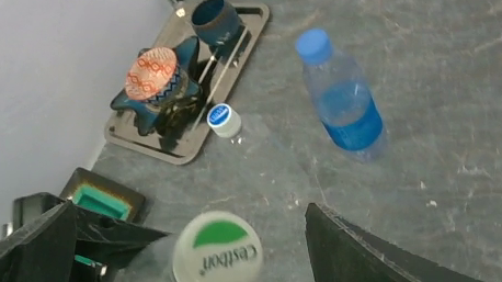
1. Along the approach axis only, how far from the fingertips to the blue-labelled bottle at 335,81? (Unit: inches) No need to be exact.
Around 10 inches to go.
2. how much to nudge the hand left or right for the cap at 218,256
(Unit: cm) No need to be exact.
That's 1 centimetre right.
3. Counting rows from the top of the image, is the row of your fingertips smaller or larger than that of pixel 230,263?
The row number is smaller for the fingertips.
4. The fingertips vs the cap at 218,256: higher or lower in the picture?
In the picture, the fingertips appear higher than the cap at 218,256.
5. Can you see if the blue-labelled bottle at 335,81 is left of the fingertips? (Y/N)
N
